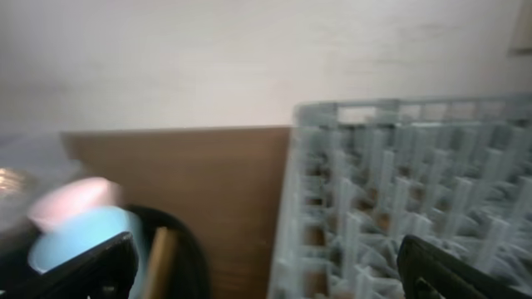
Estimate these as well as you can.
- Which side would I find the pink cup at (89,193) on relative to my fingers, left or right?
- Left.
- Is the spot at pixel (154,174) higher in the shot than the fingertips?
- Yes.
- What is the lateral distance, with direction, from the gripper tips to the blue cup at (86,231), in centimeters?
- Roughly 17.5 centimeters to the left for the blue cup at (86,231).
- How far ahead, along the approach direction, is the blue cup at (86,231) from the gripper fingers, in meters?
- Roughly 0.132 meters.
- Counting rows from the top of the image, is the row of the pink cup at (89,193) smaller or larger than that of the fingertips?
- The row number is smaller for the pink cup at (89,193).
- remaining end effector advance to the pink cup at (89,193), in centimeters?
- The pink cup at (89,193) is 19.5 centimeters ahead.
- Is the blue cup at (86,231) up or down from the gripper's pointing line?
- In the gripper's own frame, pointing straight at the blue cup at (86,231) requires the gripper to move down.
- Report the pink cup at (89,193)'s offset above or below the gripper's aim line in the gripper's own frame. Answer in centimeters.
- The up/down offset of the pink cup at (89,193) from the tool axis, in the end effector's frame, is 11.1 centimeters down.
